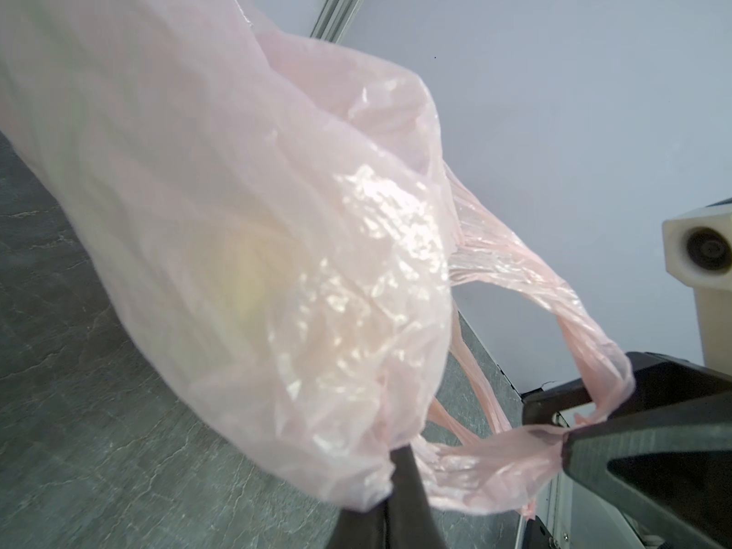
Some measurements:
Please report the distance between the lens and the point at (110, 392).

0.213 m

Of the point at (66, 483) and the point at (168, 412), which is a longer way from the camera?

the point at (168, 412)

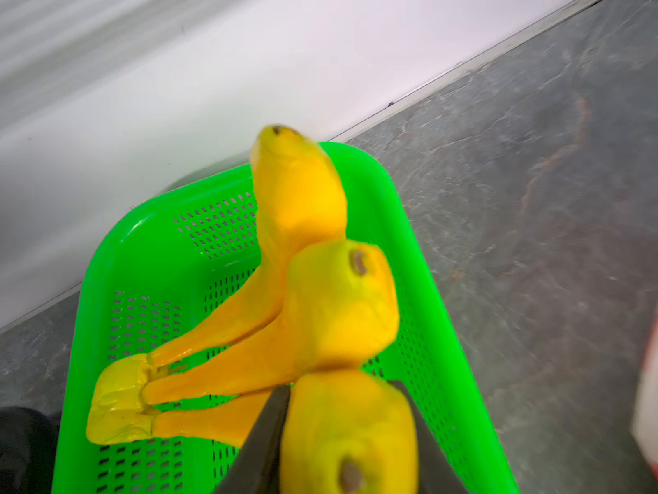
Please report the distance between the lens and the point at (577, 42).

0.357 m

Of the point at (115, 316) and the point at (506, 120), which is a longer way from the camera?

the point at (506, 120)

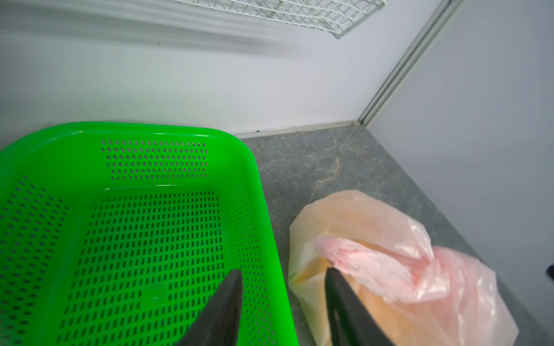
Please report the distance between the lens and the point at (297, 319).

0.279 m

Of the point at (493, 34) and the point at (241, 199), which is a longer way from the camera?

the point at (493, 34)

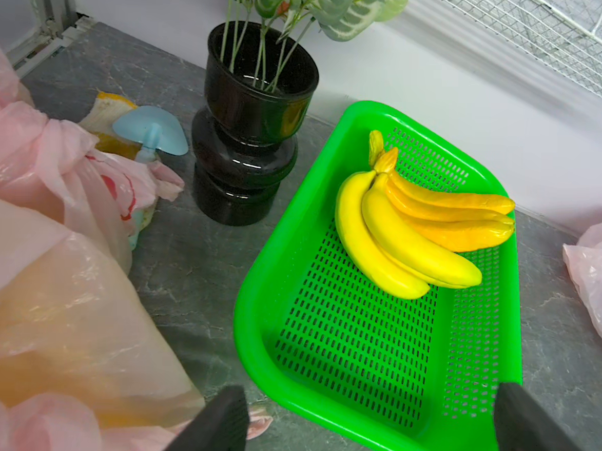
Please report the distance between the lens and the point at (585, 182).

0.562 m

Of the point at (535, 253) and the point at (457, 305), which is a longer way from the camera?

the point at (535, 253)

